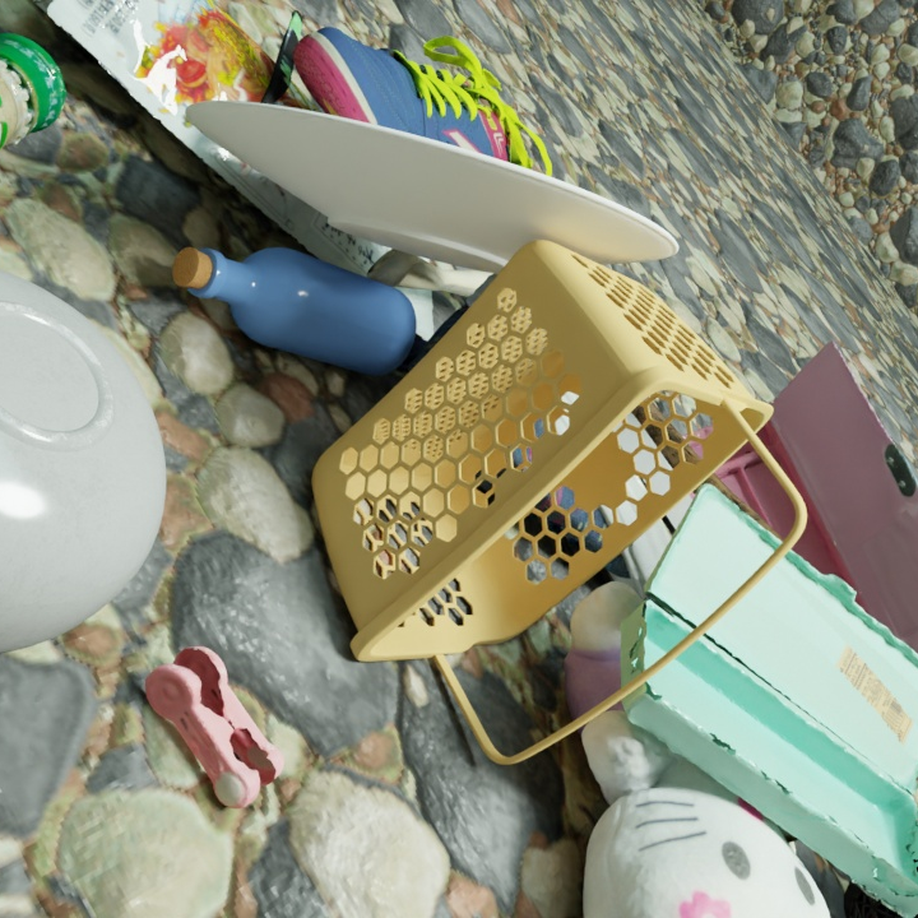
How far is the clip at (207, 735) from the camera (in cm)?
39.9
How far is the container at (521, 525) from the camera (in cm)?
51.3
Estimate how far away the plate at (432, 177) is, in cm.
54.3
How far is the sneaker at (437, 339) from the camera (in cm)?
66.1
